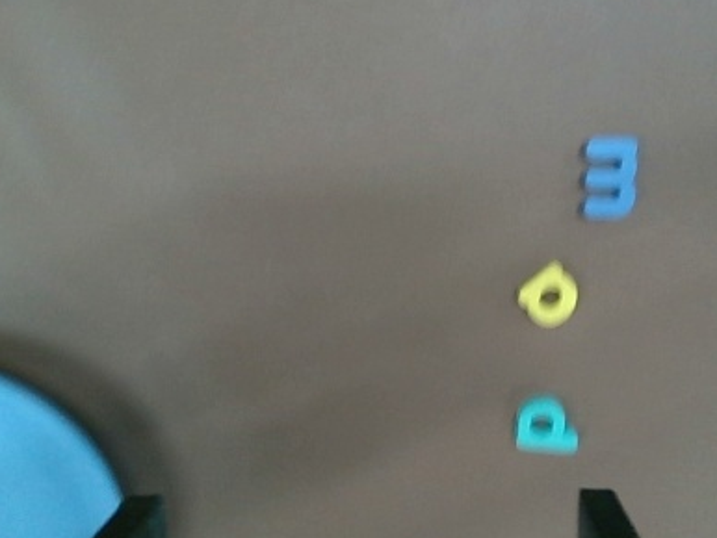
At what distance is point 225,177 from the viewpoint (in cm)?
34.0

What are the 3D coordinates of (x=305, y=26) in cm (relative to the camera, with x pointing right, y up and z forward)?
(-2.3, 10.9, 32.1)

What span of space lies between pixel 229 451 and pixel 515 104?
22.4 cm

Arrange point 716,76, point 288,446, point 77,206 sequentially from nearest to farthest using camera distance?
point 716,76
point 77,206
point 288,446

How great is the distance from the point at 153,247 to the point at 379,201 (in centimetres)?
11.0

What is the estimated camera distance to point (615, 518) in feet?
0.44

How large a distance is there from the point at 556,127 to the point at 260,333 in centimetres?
17.3

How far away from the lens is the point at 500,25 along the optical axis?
0.32 m

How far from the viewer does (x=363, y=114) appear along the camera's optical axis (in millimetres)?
330

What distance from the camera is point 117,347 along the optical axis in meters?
0.36

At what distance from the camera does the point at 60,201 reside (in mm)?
347

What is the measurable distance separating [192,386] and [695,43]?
0.958 feet

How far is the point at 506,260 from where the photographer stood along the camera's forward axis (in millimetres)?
344

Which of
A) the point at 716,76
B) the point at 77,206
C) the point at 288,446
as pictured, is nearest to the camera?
the point at 716,76

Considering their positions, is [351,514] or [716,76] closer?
[716,76]

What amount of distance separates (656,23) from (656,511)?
25.1cm

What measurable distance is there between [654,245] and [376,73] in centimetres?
15.7

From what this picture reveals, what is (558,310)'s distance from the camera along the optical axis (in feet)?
1.13

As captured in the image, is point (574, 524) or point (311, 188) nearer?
point (311, 188)

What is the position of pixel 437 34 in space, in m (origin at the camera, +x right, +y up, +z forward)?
(0.036, 0.106, 0.318)

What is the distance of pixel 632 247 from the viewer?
34.0cm

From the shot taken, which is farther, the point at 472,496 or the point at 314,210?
the point at 472,496

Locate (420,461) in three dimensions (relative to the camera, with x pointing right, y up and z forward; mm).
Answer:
(33, -99, 374)
